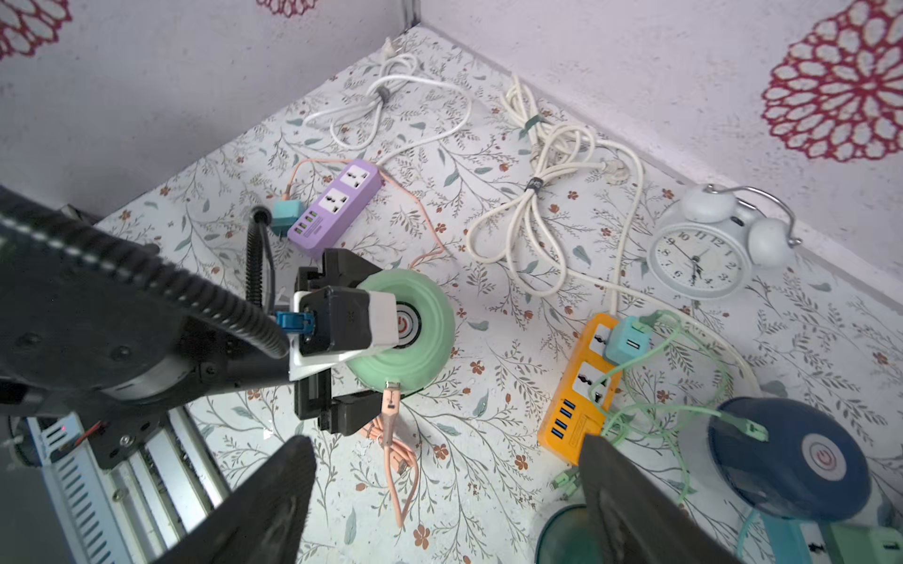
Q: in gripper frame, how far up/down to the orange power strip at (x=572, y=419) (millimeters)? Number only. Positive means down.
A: 190
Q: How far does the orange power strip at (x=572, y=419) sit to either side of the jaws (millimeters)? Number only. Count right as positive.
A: 131
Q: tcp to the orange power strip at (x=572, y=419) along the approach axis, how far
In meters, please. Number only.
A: 0.176
